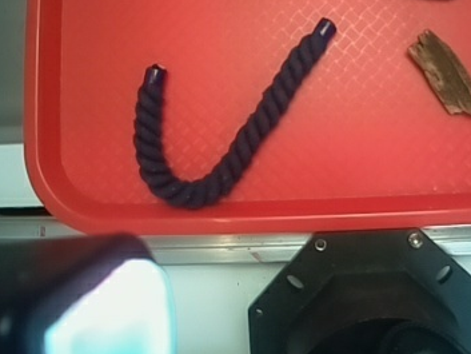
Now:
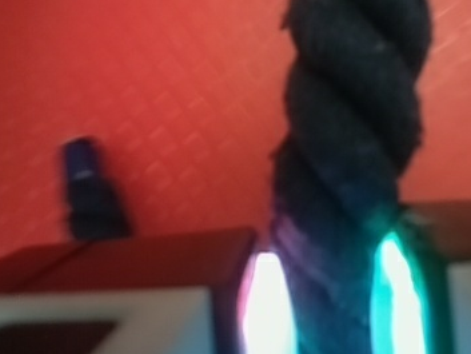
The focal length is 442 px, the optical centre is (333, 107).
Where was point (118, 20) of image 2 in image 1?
[168, 23]
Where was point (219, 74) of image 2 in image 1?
[220, 39]
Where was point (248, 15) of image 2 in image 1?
[230, 10]
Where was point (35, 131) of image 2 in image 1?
[133, 84]
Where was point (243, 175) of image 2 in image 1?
[239, 85]
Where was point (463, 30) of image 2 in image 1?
out of view
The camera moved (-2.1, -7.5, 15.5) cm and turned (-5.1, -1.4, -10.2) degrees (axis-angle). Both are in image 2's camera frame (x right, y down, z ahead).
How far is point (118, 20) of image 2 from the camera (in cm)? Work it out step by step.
Match in image 1: (168, 23)
Lens distortion: too large to triangulate
Depth ≈ 14.6 cm
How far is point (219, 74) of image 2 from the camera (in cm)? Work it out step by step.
Match in image 1: (220, 39)
Lens distortion: small
Without the rotation = (220, 39) rotated by (5.1, 1.4, 10.2) degrees = (247, -20)
Disparity in y = -20 - 74 = -94 px
Pixels from centre = -20 - 107 = -127 px
Depth = (focal length · move down - pixels from centre · move ahead) / disparity = (442 · (-7.5) - (-127) · 15.5) / (-94) = (-3315 - (-1968.5)) / (-94) = -1346.5 / (-94) = 14.3 cm
